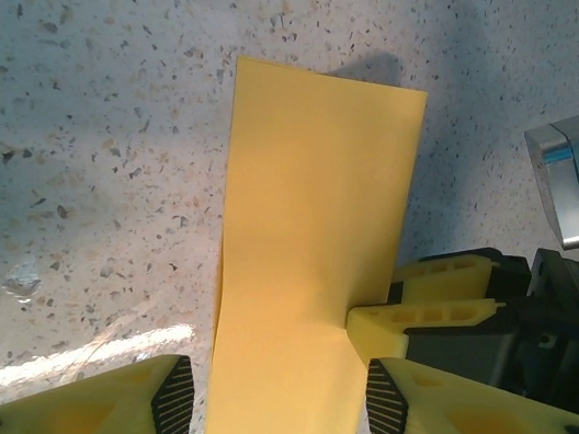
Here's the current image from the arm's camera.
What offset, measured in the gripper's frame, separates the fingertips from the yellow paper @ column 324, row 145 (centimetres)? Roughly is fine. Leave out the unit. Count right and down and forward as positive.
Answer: [+2, -2, +9]
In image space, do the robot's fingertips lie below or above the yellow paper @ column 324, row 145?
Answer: below
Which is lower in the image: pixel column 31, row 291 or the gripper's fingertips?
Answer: the gripper's fingertips
